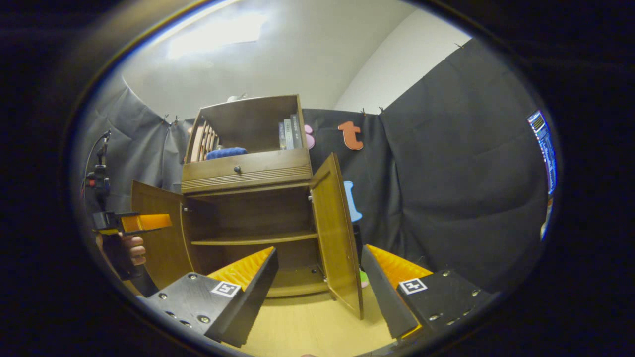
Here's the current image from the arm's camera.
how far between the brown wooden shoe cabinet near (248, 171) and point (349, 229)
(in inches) 17.5 inches
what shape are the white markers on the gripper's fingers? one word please square
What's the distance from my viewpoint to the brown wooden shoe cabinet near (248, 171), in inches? 22.0 inches
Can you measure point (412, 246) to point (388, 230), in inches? 9.9 inches
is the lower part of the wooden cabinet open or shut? it's open, with its doors swung outward.
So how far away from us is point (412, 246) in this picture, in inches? 36.8 inches
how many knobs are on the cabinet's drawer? just one
